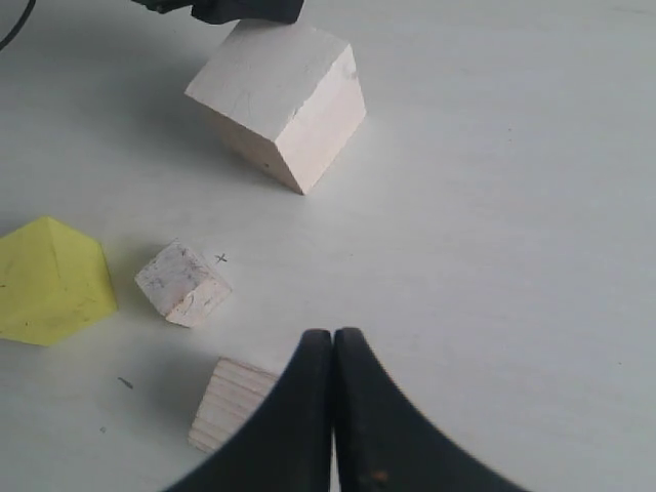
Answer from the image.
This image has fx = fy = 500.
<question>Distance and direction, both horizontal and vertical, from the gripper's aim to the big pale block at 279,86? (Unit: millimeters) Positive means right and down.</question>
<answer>(-29, -45)</answer>
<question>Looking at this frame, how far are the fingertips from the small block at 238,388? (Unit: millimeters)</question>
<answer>183</answer>
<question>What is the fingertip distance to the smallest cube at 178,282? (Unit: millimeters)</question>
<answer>227</answer>
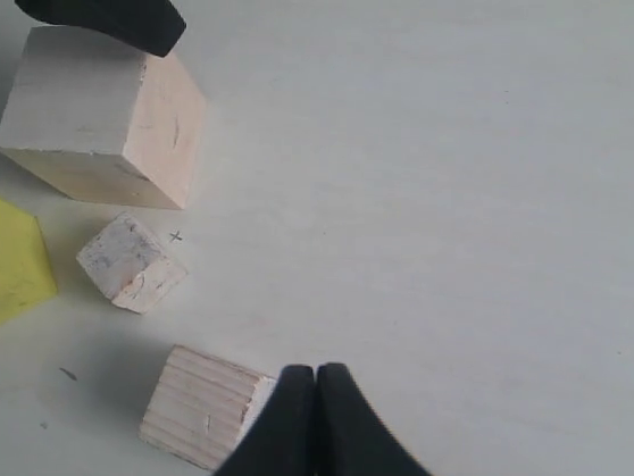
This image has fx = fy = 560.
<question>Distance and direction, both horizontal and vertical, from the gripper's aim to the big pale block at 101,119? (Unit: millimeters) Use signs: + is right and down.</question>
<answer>(-108, -34)</answer>
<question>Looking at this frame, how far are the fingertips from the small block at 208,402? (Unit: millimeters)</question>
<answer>170</answer>
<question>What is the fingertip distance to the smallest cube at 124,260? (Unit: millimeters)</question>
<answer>226</answer>
